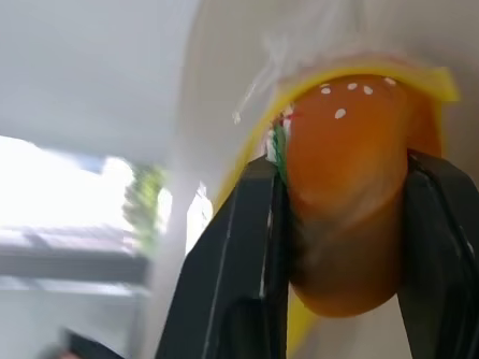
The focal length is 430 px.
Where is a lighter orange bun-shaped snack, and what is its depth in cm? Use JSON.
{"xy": [352, 126], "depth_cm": 7.5}
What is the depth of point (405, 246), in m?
0.074
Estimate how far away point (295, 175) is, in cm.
7.4
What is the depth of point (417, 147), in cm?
9.2
